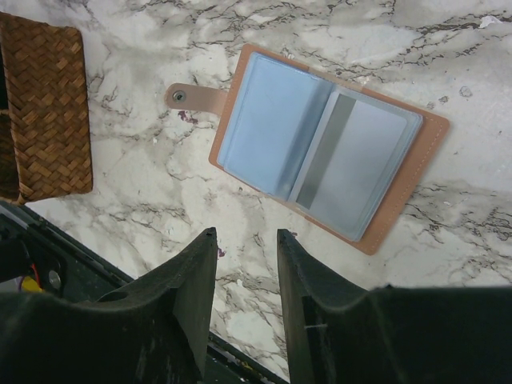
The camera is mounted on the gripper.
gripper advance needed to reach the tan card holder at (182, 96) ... 0.141m.
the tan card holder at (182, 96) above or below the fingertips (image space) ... Above.
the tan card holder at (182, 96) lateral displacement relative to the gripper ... Left: 0.055m.
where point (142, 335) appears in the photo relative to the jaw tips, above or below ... Below.
